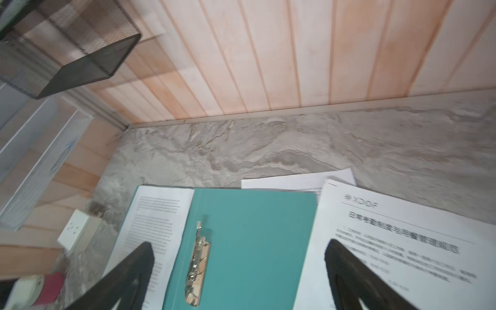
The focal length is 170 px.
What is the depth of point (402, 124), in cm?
31.1
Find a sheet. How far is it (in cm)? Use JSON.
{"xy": [429, 250], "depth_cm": 23.0}
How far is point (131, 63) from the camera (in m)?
0.46
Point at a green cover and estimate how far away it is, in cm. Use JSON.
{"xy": [255, 224], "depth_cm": 33.0}
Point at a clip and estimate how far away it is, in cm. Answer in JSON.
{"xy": [195, 278], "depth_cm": 32.5}
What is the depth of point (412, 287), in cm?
22.1
